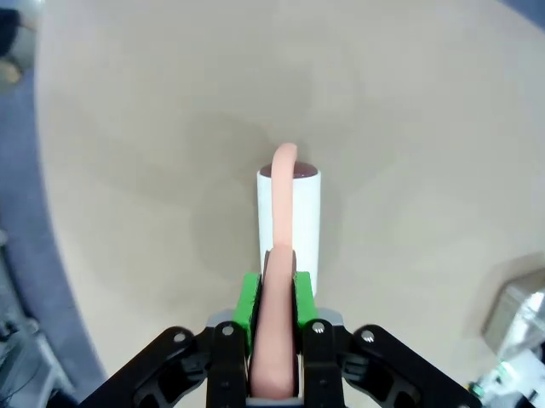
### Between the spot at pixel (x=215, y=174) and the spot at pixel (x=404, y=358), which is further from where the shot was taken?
The spot at pixel (x=215, y=174)

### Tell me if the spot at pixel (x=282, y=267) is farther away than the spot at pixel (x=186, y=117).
Nope

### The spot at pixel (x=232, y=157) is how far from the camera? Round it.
23 centimetres

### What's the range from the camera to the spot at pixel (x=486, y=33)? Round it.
23 centimetres

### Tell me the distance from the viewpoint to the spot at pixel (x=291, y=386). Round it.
11 centimetres

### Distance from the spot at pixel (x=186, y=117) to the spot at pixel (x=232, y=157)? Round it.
5 centimetres

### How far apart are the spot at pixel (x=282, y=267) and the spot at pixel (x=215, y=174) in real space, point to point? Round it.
10 centimetres

